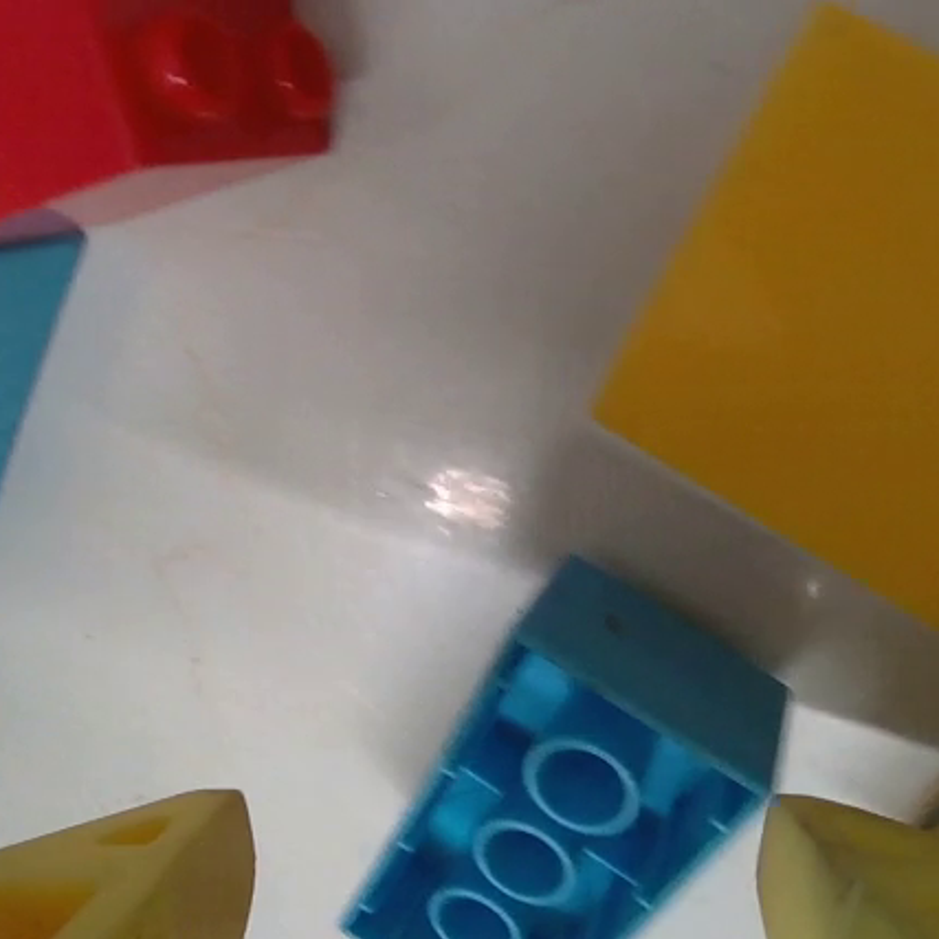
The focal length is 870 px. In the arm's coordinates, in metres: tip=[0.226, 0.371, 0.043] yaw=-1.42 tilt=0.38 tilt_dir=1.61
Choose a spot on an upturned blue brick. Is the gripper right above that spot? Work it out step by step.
Upturned blue brick: at (555, 843)
Spot straight below the gripper: (532, 787)
Error right in the image ≈ 0.003 m
Error up in the image ≈ -0.008 m
Image right, in the arm's axes = (cos(yaw), sin(yaw)) = (cos(-1.42), sin(-1.42)) = (0.150, -0.989)
Image up, in the arm's axes = (-sin(yaw), cos(yaw)) = (0.989, 0.150)
Move = error right * image right + error up * image up = 0.003 * (0.150, -0.989) + (-0.008) * (0.989, 0.150) = (-0.007, -0.004) m
Goal = tip + move = (0.226, 0.371) + (-0.007, -0.004) = (0.219, 0.367) m
Length of the move = sqrt((-0.007)^2 + (-0.004)^2) = 0.008 m
Lined up (within 0.02 m)? 0.008 < 0.02, so yes
